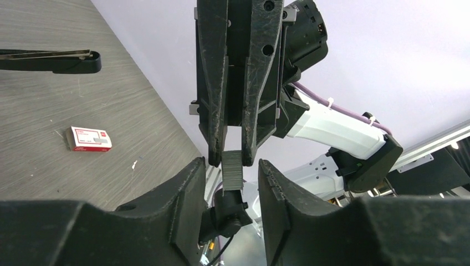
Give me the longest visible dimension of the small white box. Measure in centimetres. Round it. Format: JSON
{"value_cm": 7}
